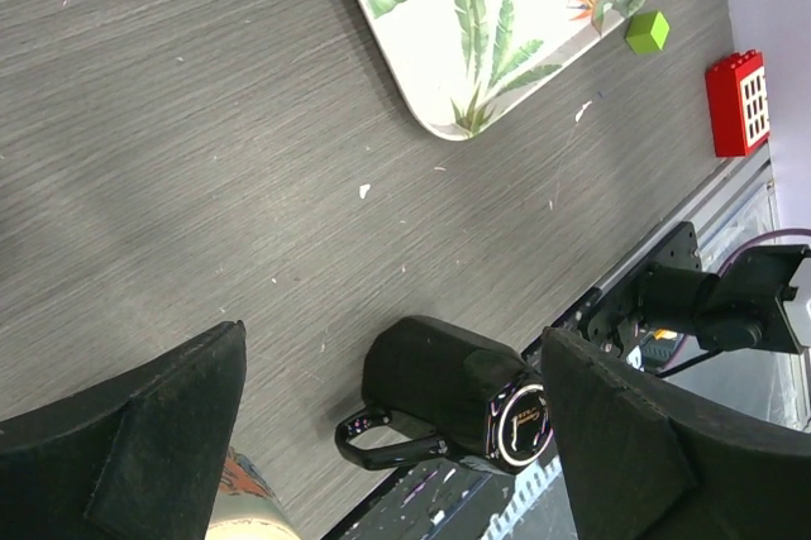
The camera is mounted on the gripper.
Euclidean the handle @ (402, 454)–the black mug @ (451, 385) (centimeters) = 4.8
width of the red block (centimeters) = 6.4
the red block size along longest axis (centimeters) = 10.7
